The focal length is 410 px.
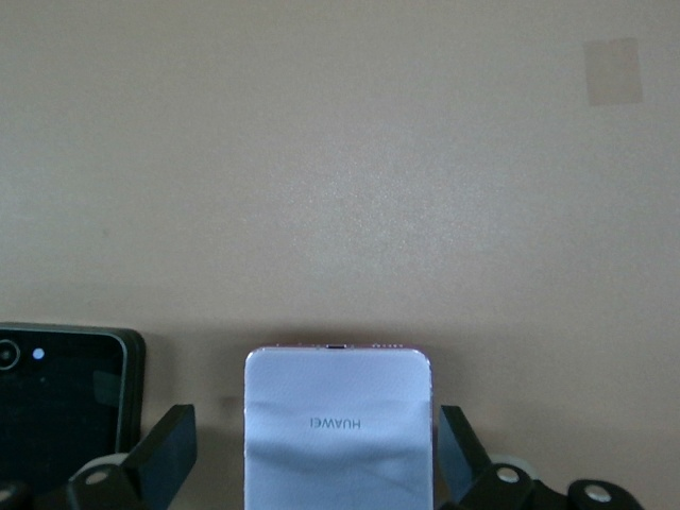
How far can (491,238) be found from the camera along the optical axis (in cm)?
17.9

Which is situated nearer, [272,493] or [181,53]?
[272,493]

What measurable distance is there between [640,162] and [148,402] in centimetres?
24.2

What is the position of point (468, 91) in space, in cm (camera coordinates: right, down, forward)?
(5.6, -7.5, 18.3)

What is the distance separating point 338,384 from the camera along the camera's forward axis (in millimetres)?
151

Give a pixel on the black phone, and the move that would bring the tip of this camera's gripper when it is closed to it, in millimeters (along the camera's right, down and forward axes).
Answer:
(64, 403), offset (-105, -3, 4)

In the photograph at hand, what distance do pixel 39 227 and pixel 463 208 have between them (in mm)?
191

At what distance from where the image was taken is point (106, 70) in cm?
18.8

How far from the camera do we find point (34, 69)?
0.19 m

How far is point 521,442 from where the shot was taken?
17.5 cm

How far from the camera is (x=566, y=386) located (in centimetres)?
17.6

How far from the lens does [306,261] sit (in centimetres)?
18.1

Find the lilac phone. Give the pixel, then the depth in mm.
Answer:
(338, 425), 150 mm

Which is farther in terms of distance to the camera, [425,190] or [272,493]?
[425,190]

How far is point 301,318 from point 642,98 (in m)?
0.18

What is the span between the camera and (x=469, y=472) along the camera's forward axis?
4.47 inches

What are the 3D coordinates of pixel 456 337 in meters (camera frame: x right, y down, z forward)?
(0.049, 0.034, 0.178)

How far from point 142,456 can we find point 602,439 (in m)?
0.18
